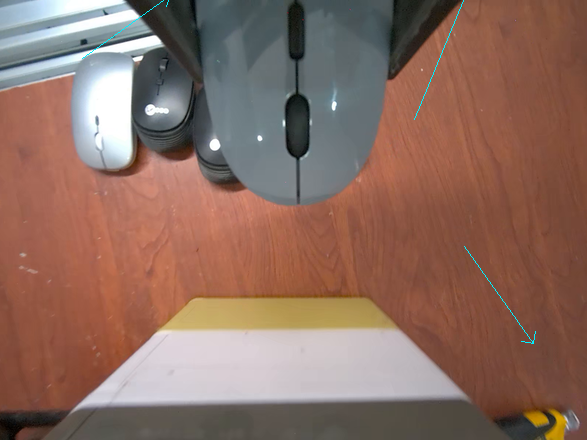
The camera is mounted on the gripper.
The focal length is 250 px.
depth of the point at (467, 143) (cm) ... 27
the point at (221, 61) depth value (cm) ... 7
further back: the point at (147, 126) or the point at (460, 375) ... point at (460, 375)
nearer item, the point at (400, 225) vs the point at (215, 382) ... point at (215, 382)
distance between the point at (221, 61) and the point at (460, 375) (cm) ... 35
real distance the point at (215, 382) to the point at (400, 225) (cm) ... 22
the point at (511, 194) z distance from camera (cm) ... 27
